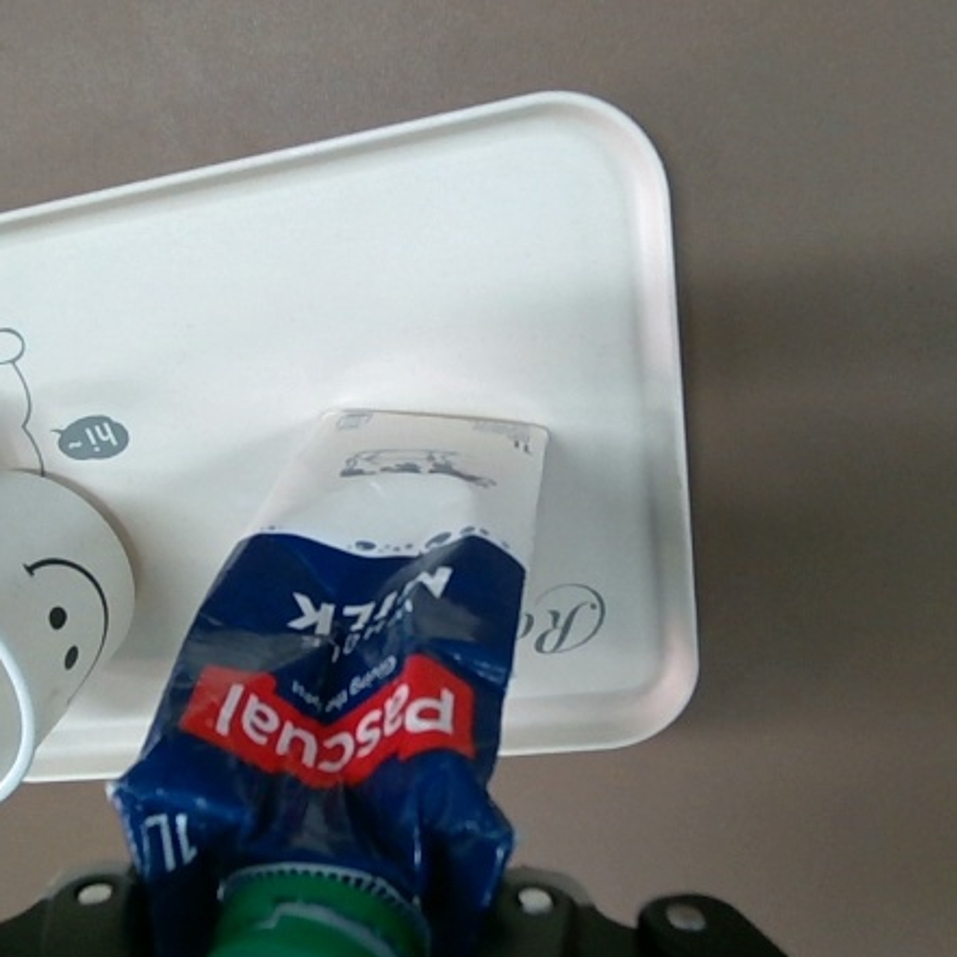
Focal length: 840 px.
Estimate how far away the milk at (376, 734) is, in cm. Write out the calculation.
Actual size ≈ 5.3 cm
Opposite edges: (155, 716), (500, 745)
Apparent size = √((500 − 155)² + (745 − 716)²) = 346 px
Depth = focal length × actual size / apparent size = 840 × 5.3 / 346 = 12.9 cm
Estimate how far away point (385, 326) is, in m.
0.268
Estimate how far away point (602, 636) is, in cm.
29.9
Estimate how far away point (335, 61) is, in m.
0.243
